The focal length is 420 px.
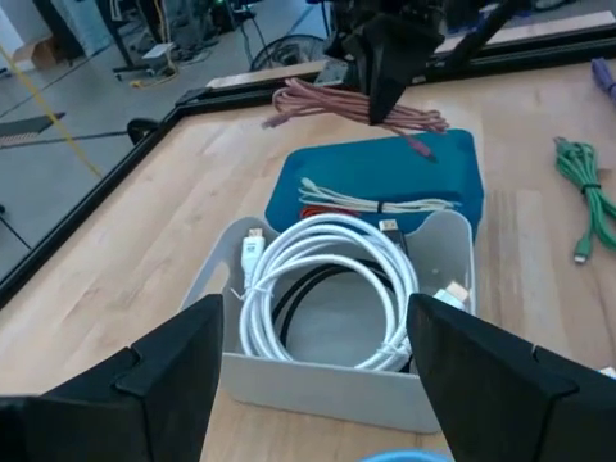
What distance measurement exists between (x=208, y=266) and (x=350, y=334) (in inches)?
5.08

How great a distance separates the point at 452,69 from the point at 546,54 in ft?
0.402

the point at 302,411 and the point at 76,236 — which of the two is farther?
the point at 76,236

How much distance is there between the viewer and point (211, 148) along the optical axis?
0.687 meters

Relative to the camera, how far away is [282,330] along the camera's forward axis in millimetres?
336

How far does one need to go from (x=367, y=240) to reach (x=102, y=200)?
19.59 inches

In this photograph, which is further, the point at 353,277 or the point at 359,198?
the point at 359,198

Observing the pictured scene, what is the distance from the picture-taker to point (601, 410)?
0.054 m

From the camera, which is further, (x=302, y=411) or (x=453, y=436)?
(x=302, y=411)

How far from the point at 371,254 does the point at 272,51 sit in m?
2.218

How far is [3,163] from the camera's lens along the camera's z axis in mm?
3531

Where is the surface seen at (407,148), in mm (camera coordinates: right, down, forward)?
(100, -84, 431)

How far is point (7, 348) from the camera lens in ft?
1.405

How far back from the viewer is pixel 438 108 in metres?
0.601

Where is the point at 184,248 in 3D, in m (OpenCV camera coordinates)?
(-0.150, 0.021, 0.492)

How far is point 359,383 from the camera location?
0.247 meters

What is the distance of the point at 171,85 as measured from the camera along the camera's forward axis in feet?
12.910
